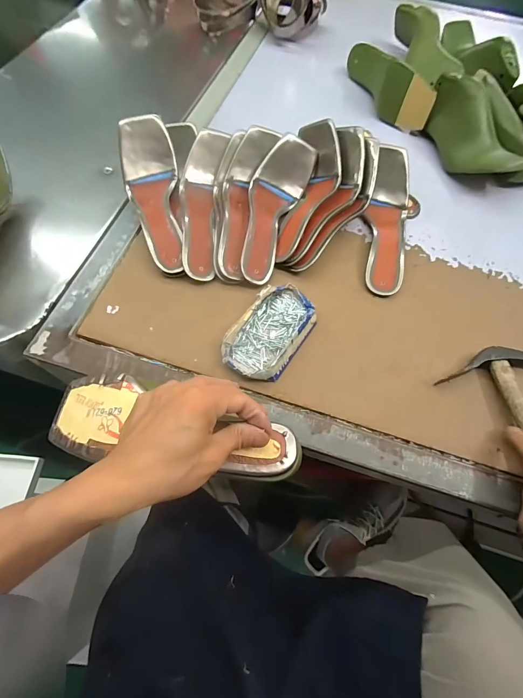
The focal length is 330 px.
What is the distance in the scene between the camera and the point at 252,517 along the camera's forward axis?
886 mm

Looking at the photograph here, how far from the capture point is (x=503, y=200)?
562 mm

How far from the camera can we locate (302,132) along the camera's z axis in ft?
1.688

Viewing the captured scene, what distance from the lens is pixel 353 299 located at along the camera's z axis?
0.449 metres

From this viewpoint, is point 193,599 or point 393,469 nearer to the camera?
point 393,469

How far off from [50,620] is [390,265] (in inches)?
34.54

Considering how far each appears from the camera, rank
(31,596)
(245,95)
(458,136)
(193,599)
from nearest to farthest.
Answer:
(193,599)
(458,136)
(31,596)
(245,95)

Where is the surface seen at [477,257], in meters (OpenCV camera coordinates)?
(0.324, -0.137, 0.497)

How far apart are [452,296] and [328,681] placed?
46.4 cm

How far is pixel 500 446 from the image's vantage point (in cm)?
37.0

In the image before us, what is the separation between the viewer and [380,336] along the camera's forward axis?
0.425 metres

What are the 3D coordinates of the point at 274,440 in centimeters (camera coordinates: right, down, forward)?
(1.2, 8.3, 30.0)

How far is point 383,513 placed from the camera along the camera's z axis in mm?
635

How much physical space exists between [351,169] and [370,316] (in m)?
0.229

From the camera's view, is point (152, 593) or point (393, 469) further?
point (152, 593)

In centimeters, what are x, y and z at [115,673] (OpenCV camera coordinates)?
(-17.2, 38.3, 39.1)

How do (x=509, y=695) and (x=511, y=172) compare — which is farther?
(x=511, y=172)

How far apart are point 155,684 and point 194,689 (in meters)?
0.049

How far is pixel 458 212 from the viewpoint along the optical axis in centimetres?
54.2

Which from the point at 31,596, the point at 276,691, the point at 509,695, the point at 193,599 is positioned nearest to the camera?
the point at 509,695

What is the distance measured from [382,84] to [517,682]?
820mm

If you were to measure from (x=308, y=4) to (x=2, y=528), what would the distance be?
0.970m

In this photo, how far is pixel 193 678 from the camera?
14.32 inches
